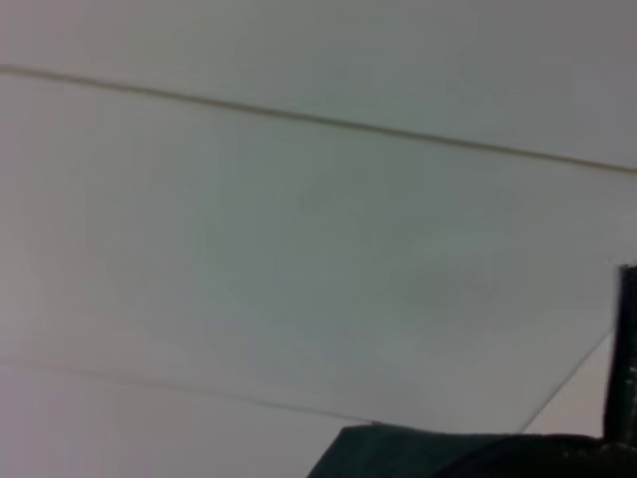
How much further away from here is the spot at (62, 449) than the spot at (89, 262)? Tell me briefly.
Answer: Something like 25.6 cm.
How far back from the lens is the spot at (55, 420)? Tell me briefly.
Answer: 64.7 cm, roughly.
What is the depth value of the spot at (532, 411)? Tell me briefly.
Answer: Close to 52.8 cm.
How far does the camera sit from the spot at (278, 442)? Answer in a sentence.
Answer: The spot at (278, 442) sits about 62.1 cm away.
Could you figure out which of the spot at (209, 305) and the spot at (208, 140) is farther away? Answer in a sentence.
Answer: The spot at (209, 305) is farther.
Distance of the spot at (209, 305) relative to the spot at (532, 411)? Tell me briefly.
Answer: Straight line: 29.4 cm.
